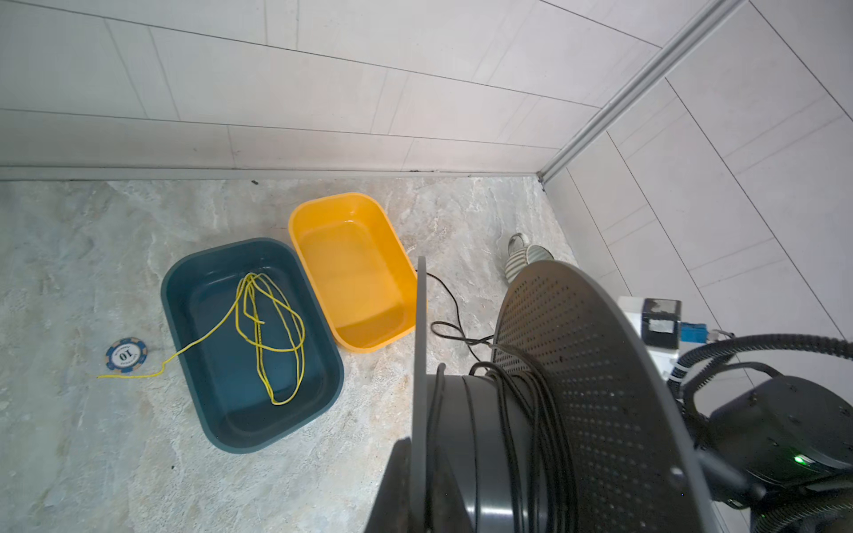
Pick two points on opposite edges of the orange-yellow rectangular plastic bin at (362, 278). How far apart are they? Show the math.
True span: about 24.9 cm
Edges: (326, 197), (391, 341)
Span in the image = sqrt((391 - 326)^2 + (341 - 197)^2) = 158 px
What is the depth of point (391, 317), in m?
0.520
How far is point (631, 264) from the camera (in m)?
0.727
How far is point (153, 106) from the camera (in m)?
0.408
